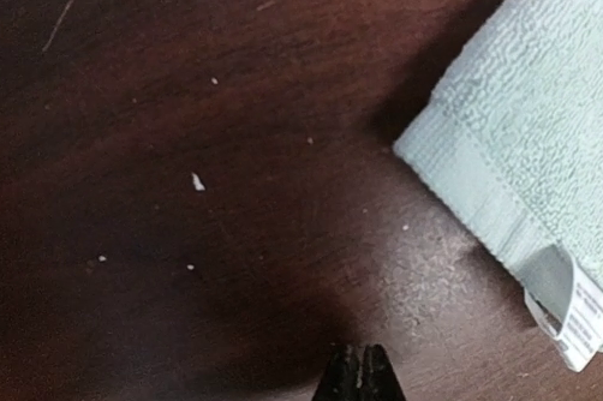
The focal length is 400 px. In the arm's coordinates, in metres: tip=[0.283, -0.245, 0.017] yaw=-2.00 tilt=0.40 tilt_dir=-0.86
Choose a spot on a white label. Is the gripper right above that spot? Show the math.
White label: pixel (580, 334)
Going straight down, the gripper lands at: (354, 347)
Offset right in the image ≈ 0.053 m
Offset up in the image ≈ 0.009 m
Image right, in the arm's axes = (cos(yaw), sin(yaw)) = (cos(-2.00), sin(-2.00)) = (-0.416, -0.909)
Image up, in the arm's axes = (-sin(yaw), cos(yaw)) = (0.909, -0.416)
Move = offset right × image right + offset up × image up = 0.053 × (-0.416, -0.909) + 0.009 × (0.909, -0.416) = (-0.014, -0.052) m
Goal = tip + move = (0.283, -0.245) + (-0.014, -0.052) = (0.269, -0.297) m
Distance to move = √((-0.014)² + (-0.052)²) = 0.054 m
Lined up (within 0.02 m)? 0.054 ≥ 0.02, so no
